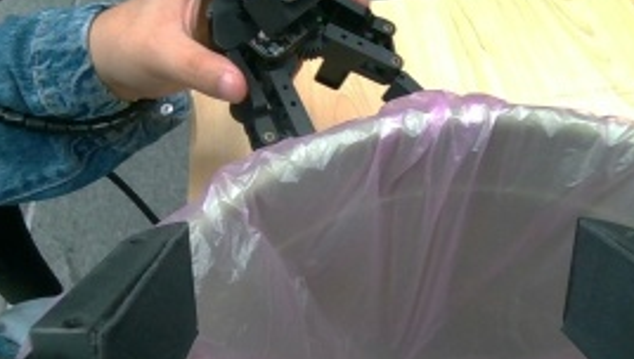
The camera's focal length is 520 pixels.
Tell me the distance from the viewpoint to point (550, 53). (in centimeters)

Approx. 43.8 centimeters

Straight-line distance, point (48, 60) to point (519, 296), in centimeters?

Approx. 29.0 centimeters

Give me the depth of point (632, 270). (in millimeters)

Approx. 79 millimeters

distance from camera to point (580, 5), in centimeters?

Approx. 46.7 centimeters

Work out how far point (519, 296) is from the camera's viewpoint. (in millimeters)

Approx. 185 millimeters

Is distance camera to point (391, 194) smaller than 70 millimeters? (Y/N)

N

